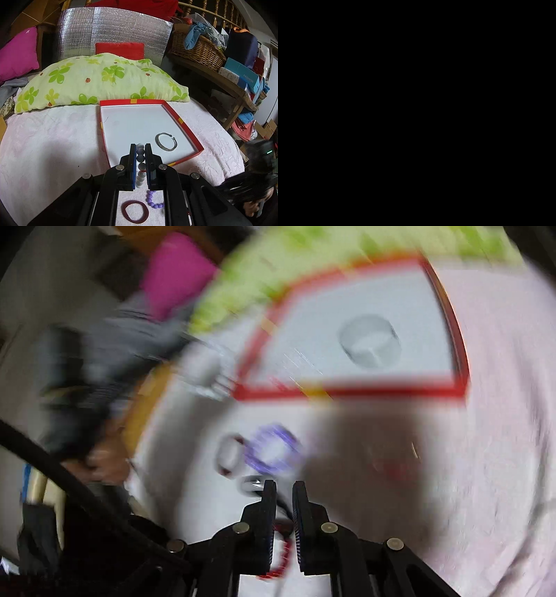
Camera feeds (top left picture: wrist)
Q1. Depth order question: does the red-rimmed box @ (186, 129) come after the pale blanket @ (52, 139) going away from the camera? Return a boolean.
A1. True

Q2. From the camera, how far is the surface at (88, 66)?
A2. 35.8 cm.

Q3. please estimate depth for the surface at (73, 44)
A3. 59.6 cm.

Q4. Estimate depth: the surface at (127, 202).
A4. 15.8 cm.

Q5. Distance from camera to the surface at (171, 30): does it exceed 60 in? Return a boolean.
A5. False

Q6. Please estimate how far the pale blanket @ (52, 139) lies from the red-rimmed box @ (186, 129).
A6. 41.5 cm.

